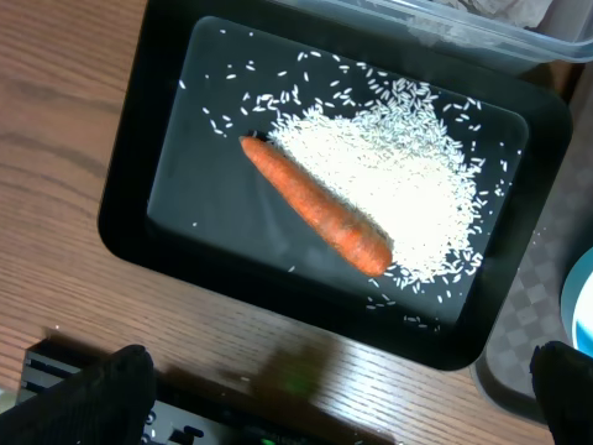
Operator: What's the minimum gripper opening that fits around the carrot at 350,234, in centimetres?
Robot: 2.5 cm.
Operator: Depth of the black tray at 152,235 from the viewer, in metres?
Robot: 0.304 m.
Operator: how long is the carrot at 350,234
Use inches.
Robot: 5.2 in.
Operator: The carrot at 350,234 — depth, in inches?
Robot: 10.4 in.
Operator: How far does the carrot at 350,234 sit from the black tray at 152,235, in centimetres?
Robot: 15.4 cm.
